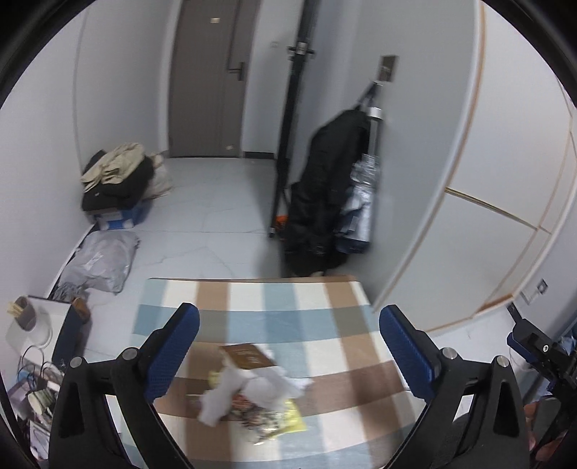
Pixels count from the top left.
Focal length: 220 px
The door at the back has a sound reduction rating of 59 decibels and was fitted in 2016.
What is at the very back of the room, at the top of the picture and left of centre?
A closed grey door

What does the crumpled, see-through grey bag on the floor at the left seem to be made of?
Thin plastic

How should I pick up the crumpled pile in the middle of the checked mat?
Gently, gathering the loose pieces together

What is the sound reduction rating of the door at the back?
The door's sound reduction rating is 59 decibels.

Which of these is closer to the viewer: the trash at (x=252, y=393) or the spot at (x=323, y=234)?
trash at (x=252, y=393)

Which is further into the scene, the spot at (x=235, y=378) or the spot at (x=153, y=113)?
spot at (x=153, y=113)

